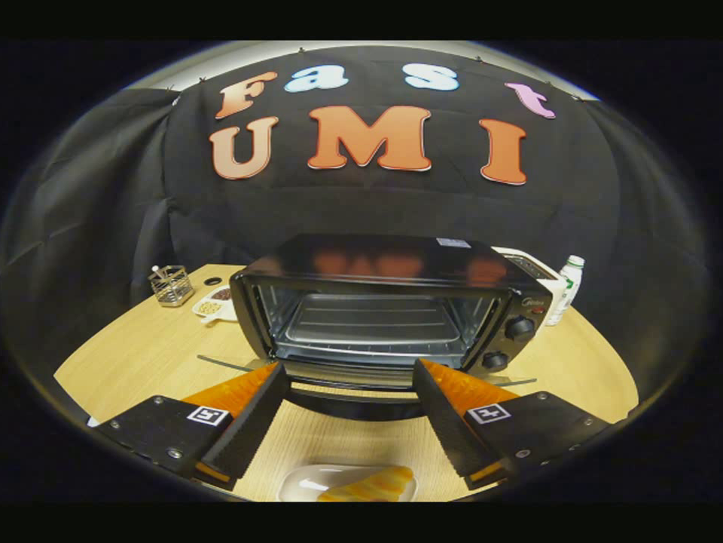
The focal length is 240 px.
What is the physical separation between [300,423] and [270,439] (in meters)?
0.05

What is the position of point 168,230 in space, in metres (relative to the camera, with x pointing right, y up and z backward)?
(-0.895, 0.227, -0.843)

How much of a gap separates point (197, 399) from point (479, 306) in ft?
0.96

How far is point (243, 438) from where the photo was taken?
6.3 cm

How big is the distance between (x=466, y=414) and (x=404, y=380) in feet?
0.78

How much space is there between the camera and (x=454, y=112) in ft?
1.92

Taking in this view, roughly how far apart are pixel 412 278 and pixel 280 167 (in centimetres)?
75.2

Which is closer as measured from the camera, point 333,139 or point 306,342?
point 306,342

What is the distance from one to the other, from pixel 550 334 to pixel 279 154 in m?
0.99

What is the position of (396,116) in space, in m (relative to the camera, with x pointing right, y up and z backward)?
(0.120, 0.579, -0.626)

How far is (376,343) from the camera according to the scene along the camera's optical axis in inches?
11.61

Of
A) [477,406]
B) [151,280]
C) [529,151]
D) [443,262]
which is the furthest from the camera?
[529,151]

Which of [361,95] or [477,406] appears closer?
[477,406]

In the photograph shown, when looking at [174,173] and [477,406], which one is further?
[174,173]

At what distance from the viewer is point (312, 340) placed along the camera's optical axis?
0.29m

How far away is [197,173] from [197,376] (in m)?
0.95

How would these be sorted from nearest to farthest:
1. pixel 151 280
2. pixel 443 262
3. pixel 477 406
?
1. pixel 477 406
2. pixel 443 262
3. pixel 151 280

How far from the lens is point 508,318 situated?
8.51 inches

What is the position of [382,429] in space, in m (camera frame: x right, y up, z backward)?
(0.027, -0.213, -0.226)

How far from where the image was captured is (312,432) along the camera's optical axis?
0.22 m

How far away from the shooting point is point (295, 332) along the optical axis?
12.13 inches

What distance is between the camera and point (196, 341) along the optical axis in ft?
1.18

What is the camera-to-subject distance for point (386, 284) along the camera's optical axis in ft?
0.73
